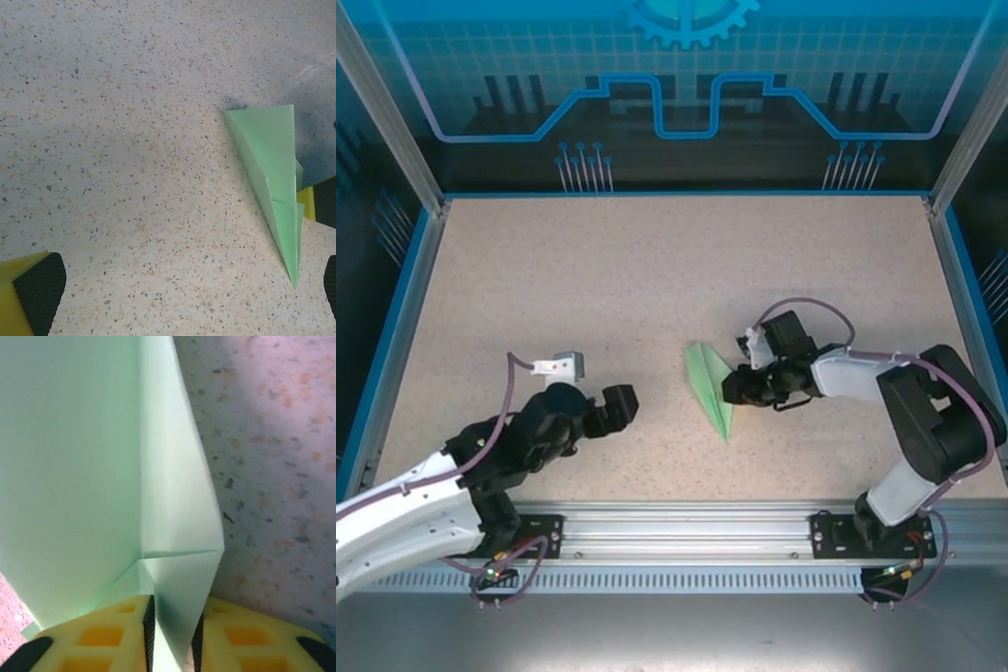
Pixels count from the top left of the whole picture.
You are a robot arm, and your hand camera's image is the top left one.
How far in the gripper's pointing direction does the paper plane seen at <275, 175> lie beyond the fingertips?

7.1 in

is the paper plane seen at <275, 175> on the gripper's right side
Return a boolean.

true

